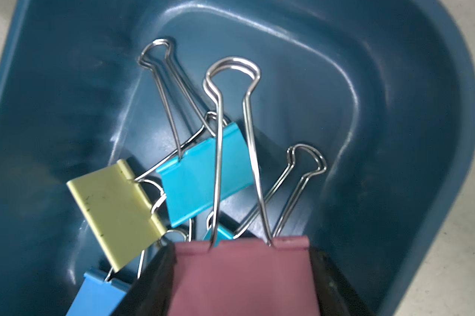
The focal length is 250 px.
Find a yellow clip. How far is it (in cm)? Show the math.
Pixel: (114, 203)
Edges: (97, 171), (141, 251)
Apparent size = sqrt((141 - 97)^2 + (251 - 171)^2) = 91 px
Actual size ≈ 4.9 cm
Depth = focal length * actual size / apparent size = 250 * 4.9 / 91 = 13.5 cm
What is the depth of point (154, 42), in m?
0.153
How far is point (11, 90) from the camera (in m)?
0.105
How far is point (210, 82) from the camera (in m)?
0.143
